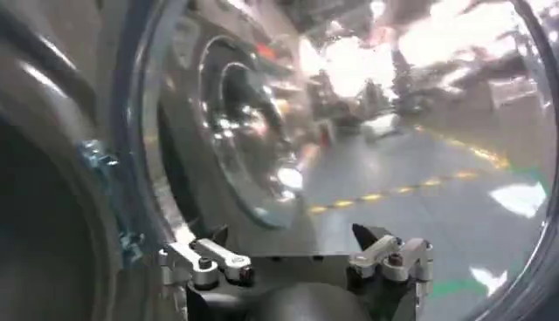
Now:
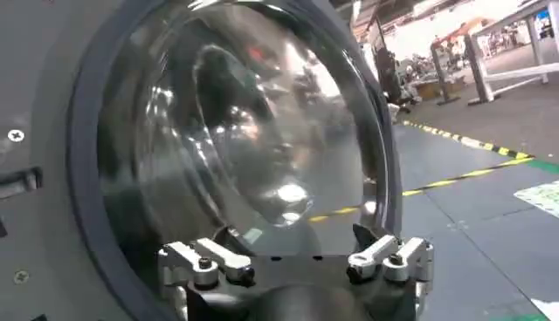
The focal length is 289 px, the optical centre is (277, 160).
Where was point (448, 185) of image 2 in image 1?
[436, 185]
